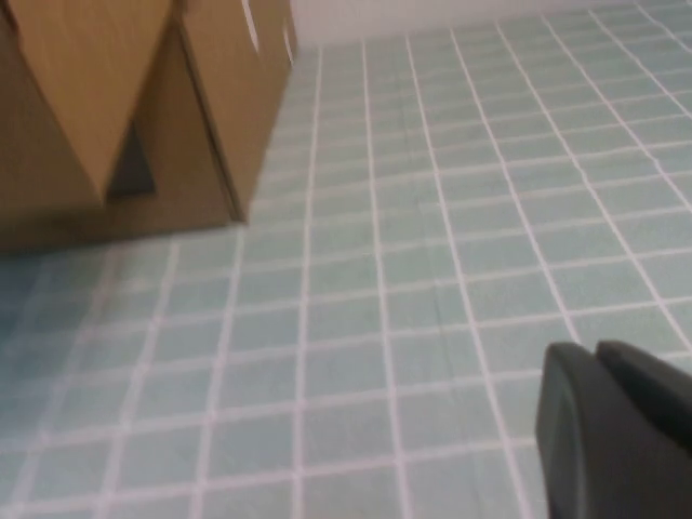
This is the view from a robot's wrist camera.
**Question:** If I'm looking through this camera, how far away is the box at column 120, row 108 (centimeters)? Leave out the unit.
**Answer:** 30.1

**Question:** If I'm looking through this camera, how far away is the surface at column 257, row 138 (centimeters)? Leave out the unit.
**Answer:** 52.7

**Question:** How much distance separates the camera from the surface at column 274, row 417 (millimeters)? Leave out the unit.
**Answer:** 326

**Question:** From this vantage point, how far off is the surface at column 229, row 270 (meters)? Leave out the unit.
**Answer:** 0.430

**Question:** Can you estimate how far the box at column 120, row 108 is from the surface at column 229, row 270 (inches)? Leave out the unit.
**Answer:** 6.0

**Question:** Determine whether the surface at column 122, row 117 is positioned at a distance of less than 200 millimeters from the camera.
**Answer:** no

